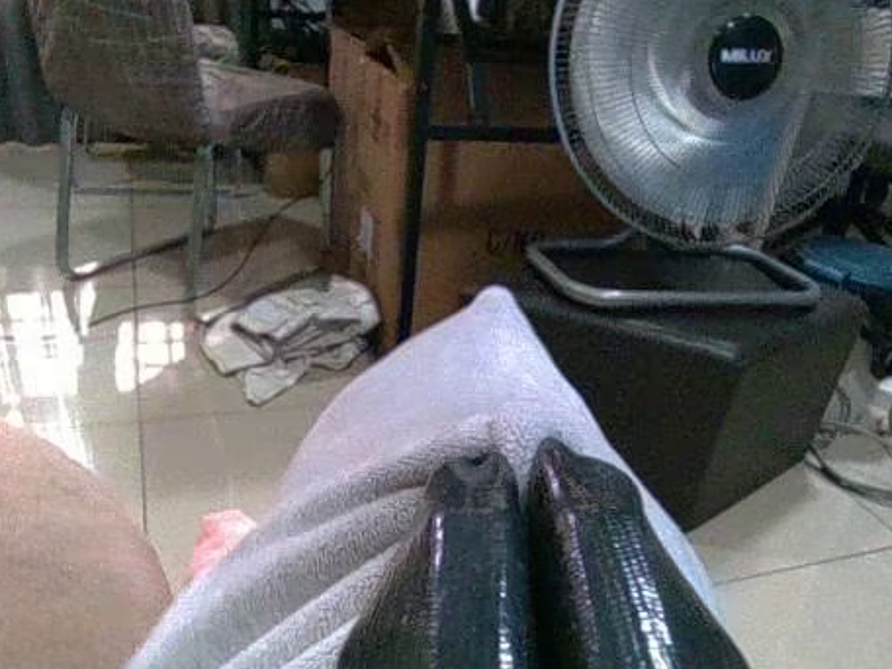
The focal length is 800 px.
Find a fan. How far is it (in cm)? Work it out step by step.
Position in the image: (724, 65)
Edges: (556, 122), (875, 122)
Size in pixels = 875 - 556 = 319 px
Actual size ~ 40.0 cm
Depth = focal length * actual size / size in pixels = 800 * 40.0 / 319 = 100.3 cm
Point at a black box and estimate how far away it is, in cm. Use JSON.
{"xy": [711, 401], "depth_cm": 99.9}
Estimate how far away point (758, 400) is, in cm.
105.0
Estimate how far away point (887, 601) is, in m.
1.06
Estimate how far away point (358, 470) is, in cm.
12.3
